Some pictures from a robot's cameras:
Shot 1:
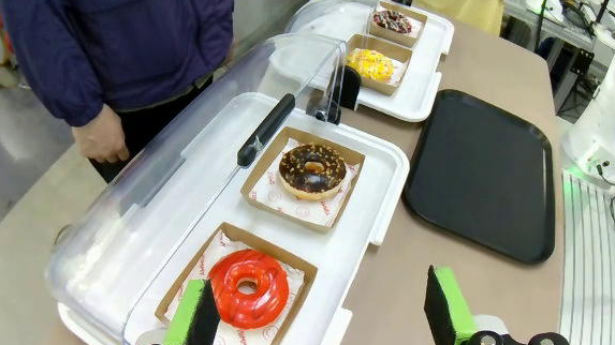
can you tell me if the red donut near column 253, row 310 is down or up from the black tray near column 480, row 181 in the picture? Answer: down
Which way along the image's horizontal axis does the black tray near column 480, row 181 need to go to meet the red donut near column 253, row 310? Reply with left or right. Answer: left
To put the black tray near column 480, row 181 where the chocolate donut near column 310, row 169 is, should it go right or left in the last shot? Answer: left
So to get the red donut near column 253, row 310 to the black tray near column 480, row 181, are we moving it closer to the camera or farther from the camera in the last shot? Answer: farther
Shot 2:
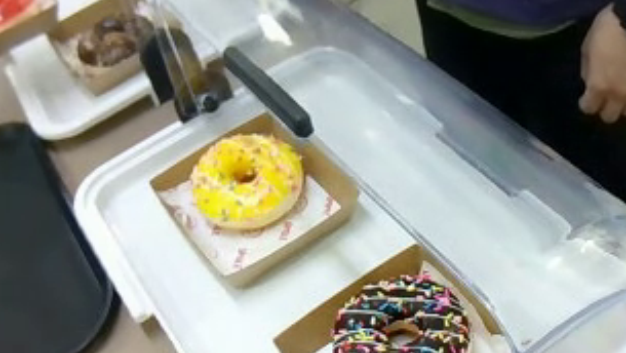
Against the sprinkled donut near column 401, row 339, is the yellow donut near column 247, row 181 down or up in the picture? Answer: up
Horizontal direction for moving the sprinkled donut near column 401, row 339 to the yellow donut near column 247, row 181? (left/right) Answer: left
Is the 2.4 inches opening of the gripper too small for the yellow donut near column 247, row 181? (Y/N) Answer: Y
